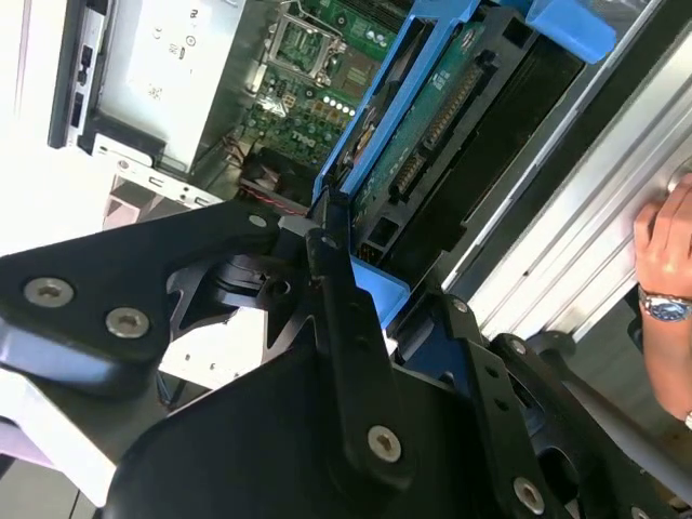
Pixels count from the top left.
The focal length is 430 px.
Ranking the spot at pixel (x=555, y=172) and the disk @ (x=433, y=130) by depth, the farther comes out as the spot at pixel (x=555, y=172).
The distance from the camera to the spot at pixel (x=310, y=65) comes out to 430 mm.
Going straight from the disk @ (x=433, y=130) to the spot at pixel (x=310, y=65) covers 349 mm.
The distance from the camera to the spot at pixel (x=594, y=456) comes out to 92 mm.
